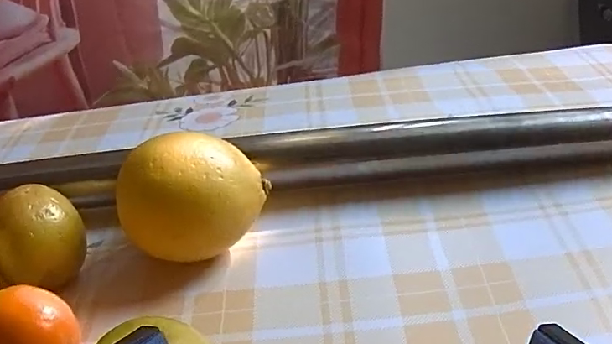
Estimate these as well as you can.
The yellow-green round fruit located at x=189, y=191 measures 59 mm across.
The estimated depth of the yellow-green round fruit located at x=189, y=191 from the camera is 243 mm.
